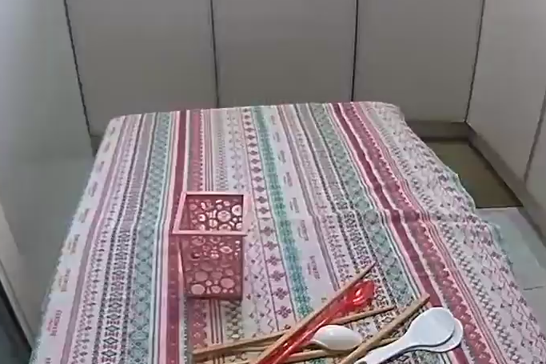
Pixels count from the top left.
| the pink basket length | 12.1 cm. |
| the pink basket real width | 7.0 cm. |
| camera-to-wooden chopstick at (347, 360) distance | 48.3 cm. |
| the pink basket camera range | 54.3 cm. |
